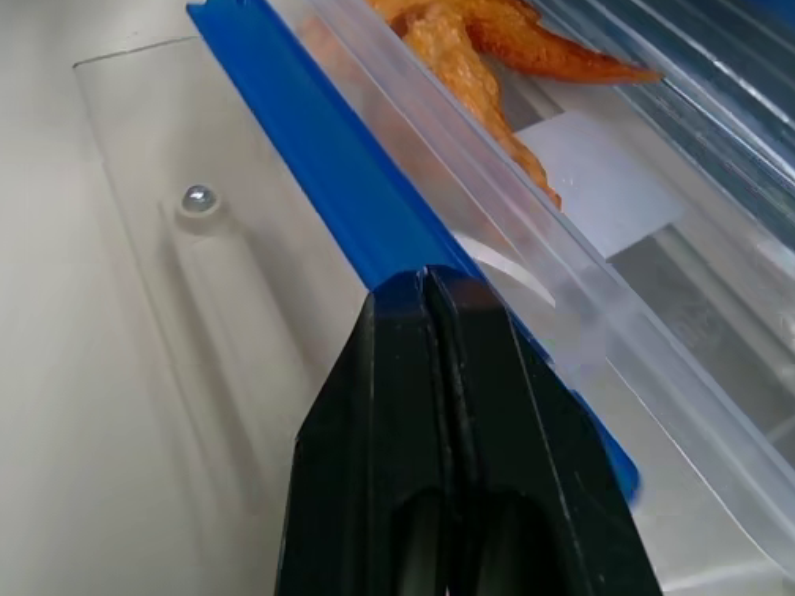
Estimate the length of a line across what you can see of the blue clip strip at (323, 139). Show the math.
Actual span ≈ 1.8 cm
Opposite edges: (289, 166), (355, 115)
Span in the image = √((355 - 289)² + (166 - 115)²) = 83 px
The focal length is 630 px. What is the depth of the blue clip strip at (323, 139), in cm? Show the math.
Depth = focal length × actual span / span in the image = 630 × 1.8 / 83 = 13.7 cm
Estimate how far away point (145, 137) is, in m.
0.217
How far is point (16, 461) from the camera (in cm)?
15.3
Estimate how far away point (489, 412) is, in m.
0.062
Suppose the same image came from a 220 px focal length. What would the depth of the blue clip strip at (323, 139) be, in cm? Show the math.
Depth = focal length × actual span / span in the image = 220 × 1.8 / 83 = 4.8 cm
